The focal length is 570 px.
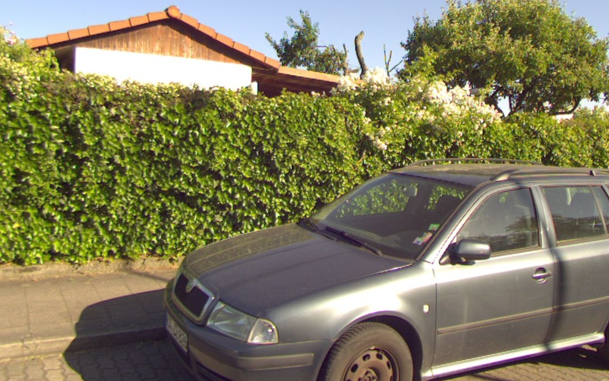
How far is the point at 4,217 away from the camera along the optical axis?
5656mm

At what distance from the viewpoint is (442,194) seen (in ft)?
15.7

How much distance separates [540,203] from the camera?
3.97 metres

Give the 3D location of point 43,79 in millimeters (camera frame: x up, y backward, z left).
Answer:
(1106, -5863, 2694)

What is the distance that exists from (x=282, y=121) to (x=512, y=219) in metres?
3.15

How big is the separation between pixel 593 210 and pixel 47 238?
202 inches

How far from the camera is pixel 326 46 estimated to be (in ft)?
58.1

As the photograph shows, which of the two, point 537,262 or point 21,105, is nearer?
point 537,262

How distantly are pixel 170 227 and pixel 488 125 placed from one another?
471 cm

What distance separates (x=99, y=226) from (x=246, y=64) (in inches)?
225

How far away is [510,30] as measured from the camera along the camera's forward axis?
40.5 feet

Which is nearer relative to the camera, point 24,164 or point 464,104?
point 24,164

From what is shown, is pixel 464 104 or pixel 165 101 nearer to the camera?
pixel 165 101

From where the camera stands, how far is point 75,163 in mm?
6007

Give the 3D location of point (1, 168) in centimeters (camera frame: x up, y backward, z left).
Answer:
(21, -561, 297)

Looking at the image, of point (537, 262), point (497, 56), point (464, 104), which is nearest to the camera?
point (537, 262)

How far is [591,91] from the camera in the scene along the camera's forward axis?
12.4 meters

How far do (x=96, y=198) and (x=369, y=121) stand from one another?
349 centimetres

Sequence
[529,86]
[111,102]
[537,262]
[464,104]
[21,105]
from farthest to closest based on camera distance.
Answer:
[529,86], [464,104], [111,102], [21,105], [537,262]

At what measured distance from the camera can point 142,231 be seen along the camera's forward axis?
21.0ft

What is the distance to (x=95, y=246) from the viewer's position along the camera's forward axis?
6.18m

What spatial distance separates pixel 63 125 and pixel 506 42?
8726mm

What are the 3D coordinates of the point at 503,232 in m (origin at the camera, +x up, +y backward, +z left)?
(-0.31, -4.36, -1.51)
